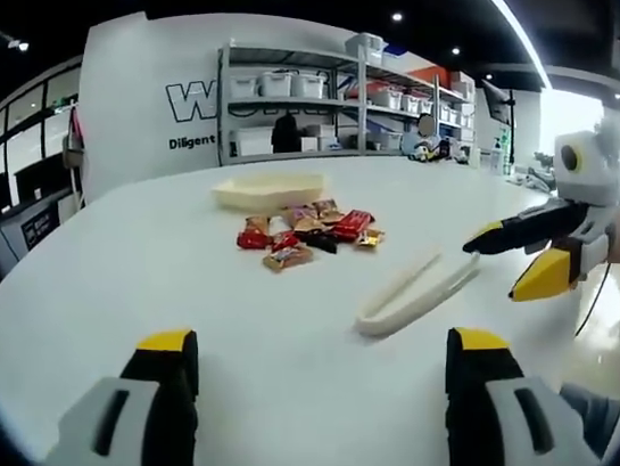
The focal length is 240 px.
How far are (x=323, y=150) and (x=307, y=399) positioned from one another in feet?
8.42

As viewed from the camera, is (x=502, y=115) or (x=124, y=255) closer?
(x=124, y=255)

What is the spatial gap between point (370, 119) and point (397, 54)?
1406mm

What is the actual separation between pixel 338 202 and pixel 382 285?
0.25 meters

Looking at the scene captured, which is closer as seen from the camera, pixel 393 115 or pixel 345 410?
pixel 345 410

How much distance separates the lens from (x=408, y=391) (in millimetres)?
96

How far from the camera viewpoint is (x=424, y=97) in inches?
124.44

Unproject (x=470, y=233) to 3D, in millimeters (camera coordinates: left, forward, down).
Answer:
(-219, 277, 1)

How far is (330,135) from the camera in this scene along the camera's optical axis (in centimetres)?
263.6

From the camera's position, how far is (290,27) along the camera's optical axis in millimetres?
2192

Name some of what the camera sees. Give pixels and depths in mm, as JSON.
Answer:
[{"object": "white table", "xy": [123, 284], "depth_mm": 181}]

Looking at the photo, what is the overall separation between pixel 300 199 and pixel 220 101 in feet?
8.14

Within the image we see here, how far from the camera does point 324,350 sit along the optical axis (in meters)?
0.13

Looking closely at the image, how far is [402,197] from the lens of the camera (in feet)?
1.47

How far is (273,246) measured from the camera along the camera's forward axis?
23.7 cm

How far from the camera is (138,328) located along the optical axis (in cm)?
13.3

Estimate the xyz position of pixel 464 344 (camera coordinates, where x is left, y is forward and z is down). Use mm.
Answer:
(-60, 73, 44)

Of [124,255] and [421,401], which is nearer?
[421,401]
